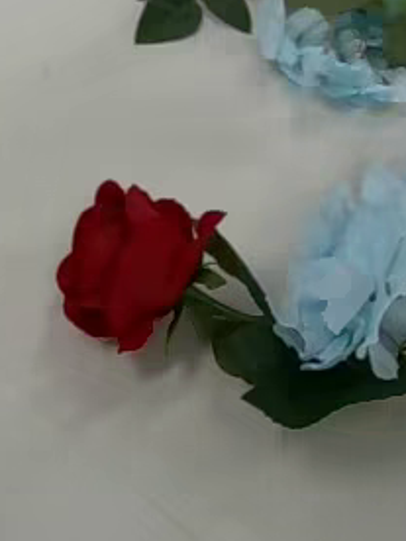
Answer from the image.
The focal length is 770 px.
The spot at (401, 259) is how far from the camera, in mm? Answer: about 347 millimetres
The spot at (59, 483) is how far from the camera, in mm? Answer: about 355 millimetres
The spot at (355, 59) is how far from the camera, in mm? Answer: about 594 millimetres
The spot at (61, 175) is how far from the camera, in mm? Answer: about 479 millimetres
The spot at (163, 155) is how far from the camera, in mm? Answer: about 507 millimetres
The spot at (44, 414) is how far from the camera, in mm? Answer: about 375 millimetres
